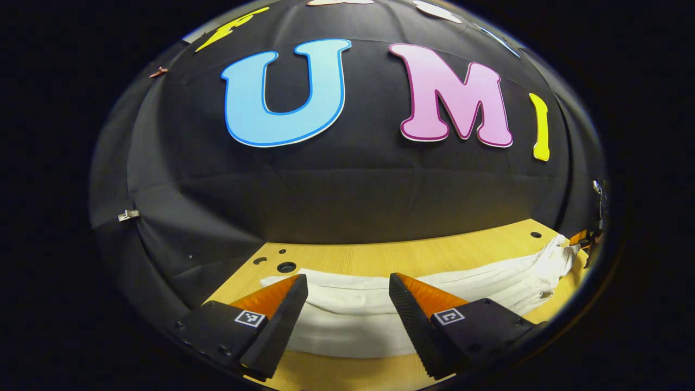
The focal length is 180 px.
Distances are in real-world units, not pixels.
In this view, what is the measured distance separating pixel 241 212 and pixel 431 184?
525 mm

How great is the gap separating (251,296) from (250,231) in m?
0.472

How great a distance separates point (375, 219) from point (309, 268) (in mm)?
227

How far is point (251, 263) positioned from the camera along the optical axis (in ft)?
1.419

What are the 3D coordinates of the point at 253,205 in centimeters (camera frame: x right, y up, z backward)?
(-25.8, -1.9, -42.9)

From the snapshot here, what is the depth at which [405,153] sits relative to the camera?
13.64 inches

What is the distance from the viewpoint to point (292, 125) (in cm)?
30.7

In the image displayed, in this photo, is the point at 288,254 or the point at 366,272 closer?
the point at 366,272

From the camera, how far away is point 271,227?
0.479 m

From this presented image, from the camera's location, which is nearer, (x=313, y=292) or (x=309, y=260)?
(x=313, y=292)

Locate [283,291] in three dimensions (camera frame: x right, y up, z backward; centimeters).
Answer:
(-4.9, -8.1, -10.9)

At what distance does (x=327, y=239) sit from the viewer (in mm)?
494

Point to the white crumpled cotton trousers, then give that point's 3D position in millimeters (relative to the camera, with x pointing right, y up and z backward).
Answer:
(380, 304), at (60, -219, -262)

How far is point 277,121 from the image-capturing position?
30.1 centimetres

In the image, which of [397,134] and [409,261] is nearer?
[397,134]

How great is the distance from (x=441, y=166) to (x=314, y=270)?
415 mm

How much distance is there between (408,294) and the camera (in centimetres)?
10.3

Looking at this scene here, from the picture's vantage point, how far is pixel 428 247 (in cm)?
45.3
